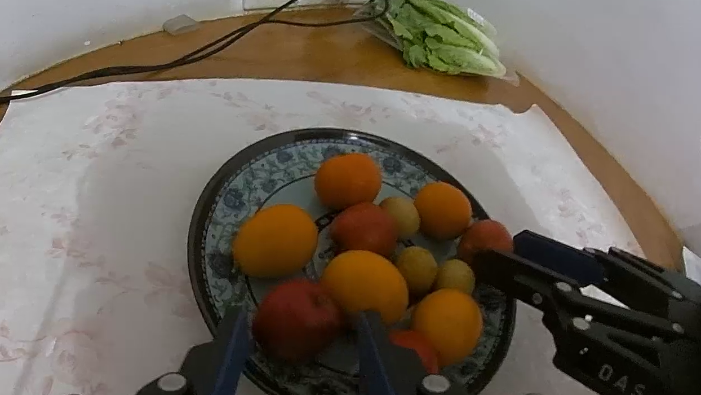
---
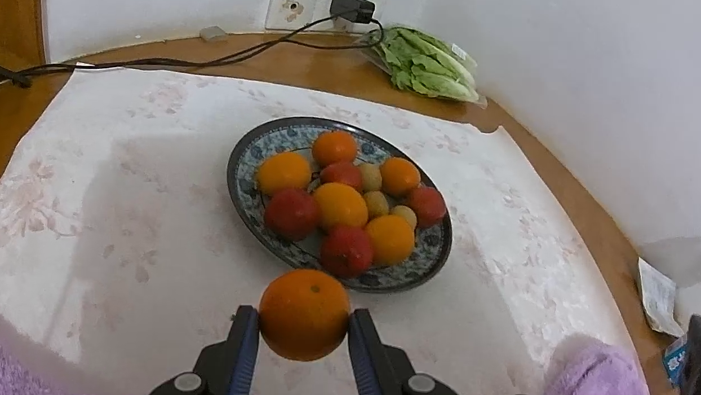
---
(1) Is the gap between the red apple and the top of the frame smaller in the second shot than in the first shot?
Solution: Yes.
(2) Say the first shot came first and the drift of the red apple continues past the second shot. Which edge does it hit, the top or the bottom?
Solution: The top.
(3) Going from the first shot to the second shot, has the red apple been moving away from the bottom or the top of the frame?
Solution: The bottom.
